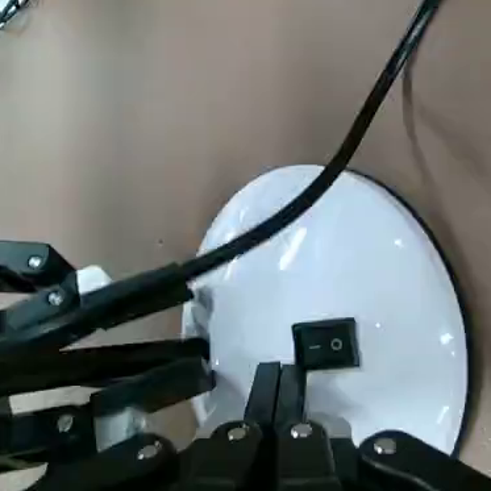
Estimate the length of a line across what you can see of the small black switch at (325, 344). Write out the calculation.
True size ≈ 1.6 cm
Endpoints: (323, 321), (327, 367)
Apparent size = √((327 − 323)² + (367 − 321)²) = 46 px
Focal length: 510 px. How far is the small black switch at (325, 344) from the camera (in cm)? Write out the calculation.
Depth = focal length × true size / apparent size = 510 × 1.6 / 46 = 17.7 cm
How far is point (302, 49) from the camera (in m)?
0.217
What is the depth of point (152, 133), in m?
0.294
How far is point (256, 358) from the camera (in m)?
0.198
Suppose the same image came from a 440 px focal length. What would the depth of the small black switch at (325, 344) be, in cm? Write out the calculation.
Depth = focal length × true size / apparent size = 440 × 1.6 / 46 = 15.3 cm
